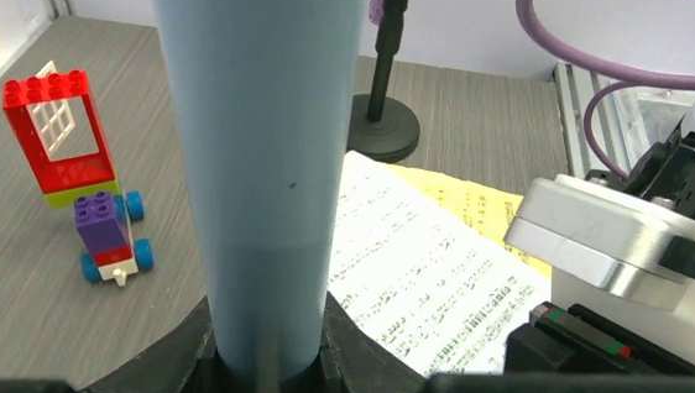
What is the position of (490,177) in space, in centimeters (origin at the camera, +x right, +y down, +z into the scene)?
(15.2, -2.0, 60.5)

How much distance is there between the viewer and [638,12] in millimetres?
704

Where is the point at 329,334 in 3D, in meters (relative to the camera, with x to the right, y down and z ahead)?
(-0.004, 0.027, 0.103)

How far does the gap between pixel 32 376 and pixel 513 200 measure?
19.05 inches

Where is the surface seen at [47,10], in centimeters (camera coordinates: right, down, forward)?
(-44.2, -27.6, 75.2)

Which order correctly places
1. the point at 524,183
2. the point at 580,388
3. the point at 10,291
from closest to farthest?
the point at 580,388 → the point at 10,291 → the point at 524,183

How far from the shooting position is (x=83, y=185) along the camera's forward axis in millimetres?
451

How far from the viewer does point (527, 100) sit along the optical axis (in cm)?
70.4

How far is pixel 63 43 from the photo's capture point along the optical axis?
707 millimetres

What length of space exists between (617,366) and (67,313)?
0.42 meters

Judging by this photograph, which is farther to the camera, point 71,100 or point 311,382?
point 71,100

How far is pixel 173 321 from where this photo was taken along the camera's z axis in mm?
442

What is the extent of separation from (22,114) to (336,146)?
41.5 cm

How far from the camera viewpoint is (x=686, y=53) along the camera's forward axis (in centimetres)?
73.2

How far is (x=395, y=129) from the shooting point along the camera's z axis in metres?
0.62

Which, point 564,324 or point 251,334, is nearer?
point 251,334

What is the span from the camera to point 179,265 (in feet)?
1.58

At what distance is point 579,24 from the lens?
0.72 meters

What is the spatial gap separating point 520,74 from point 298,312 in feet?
2.46

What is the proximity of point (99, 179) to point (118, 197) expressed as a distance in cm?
2.3

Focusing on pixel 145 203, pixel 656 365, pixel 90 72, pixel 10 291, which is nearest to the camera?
pixel 656 365

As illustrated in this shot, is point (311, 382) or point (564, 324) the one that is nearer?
point (311, 382)

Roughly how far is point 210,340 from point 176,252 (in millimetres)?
419
